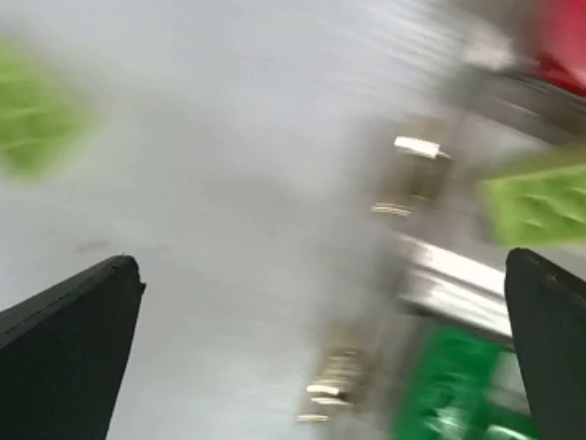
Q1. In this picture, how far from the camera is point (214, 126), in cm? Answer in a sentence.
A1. Point (214, 126) sits 25.5 cm from the camera.

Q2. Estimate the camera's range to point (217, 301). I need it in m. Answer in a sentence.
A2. From the viewpoint of this photo, point (217, 301) is 0.268 m away.

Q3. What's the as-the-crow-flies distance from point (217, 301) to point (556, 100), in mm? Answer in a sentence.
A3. Between point (217, 301) and point (556, 100), the distance is 160 mm.

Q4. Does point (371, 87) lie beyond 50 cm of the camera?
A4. No.

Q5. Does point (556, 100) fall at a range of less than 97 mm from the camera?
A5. No.

